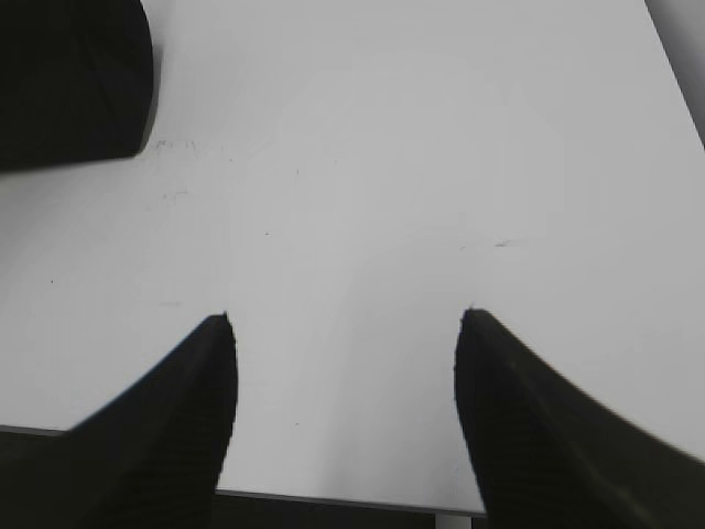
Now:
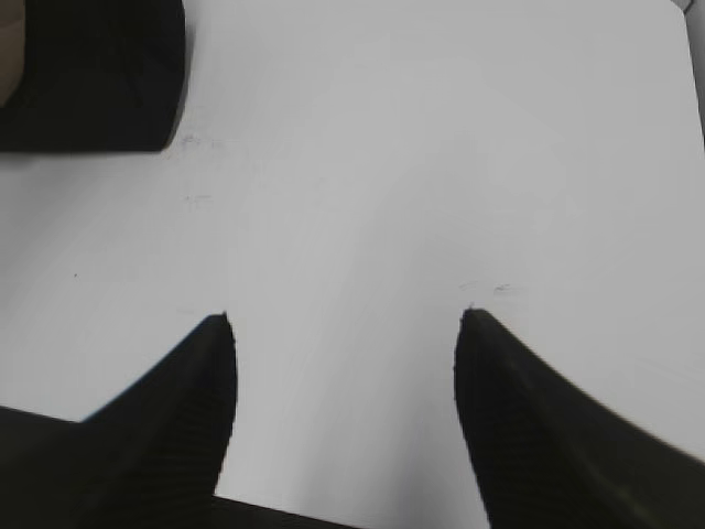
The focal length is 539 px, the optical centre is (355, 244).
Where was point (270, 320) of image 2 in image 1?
[262, 301]
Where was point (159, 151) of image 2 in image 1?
[132, 156]
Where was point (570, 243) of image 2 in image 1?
[568, 191]
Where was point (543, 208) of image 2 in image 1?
[535, 163]
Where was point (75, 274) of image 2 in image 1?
[47, 281]
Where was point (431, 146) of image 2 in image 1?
[411, 120]
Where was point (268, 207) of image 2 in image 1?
[249, 194]
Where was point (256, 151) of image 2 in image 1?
[232, 145]
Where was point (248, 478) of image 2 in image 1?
[252, 470]
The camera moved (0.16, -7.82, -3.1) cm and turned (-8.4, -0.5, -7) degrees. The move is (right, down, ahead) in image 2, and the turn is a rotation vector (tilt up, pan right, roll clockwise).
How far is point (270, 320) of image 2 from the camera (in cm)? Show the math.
Same point in image 1: (262, 301)
Lens distortion: small
With the camera's turn undone = (262, 301) rotated by (8.4, 0.5, 7) degrees = (266, 211)
Disparity in y = 211 − 320 = -109 px
Pixels from centre = 211 − 244 = -33 px
Depth = (focal length × move down − pixels from centre × move ahead) ÷ disparity = (539 × (-7.82) − (-33) × (-3.1)) ÷ (-109) = (-4214.98 − 102.3) ÷ (-109) = -4317.28 ÷ (-109) = 39.6 cm
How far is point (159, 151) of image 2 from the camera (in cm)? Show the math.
Same point in image 1: (132, 156)
Lens distortion: small
With the camera's turn undone = (132, 156) rotated by (8.4, 0.5, 7) degrees = (147, 45)
Disparity in y = 45 − 151 = -106 px
Pixels from centre = 45 − 244 = -199 px
Depth = (focal length × move down − pixels from centre × move ahead) ÷ disparity = (539 × (-7.82) − (-199) × (-3.1)) ÷ (-106) = (-4214.98 − 616.9) ÷ (-106) = -4831.88 ÷ (-106) = 45.6 cm
